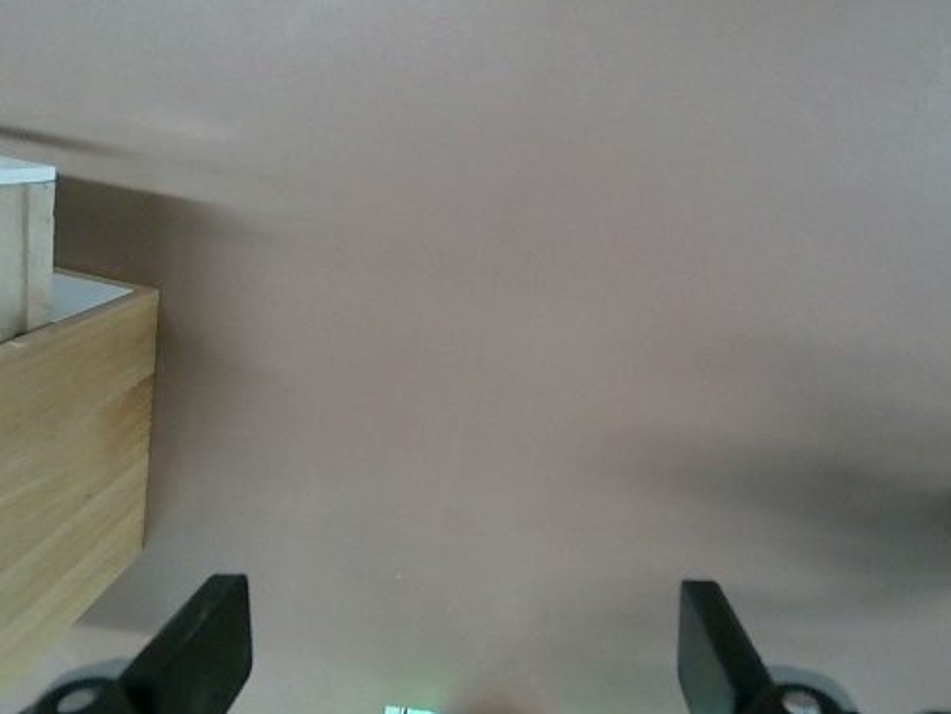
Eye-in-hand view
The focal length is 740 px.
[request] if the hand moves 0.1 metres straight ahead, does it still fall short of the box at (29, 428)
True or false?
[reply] true
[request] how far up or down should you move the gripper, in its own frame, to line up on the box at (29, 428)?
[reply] down: 0.040 metres
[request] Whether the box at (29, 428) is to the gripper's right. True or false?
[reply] false
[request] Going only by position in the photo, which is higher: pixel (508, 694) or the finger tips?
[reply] the finger tips
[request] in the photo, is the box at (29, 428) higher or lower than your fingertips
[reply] higher
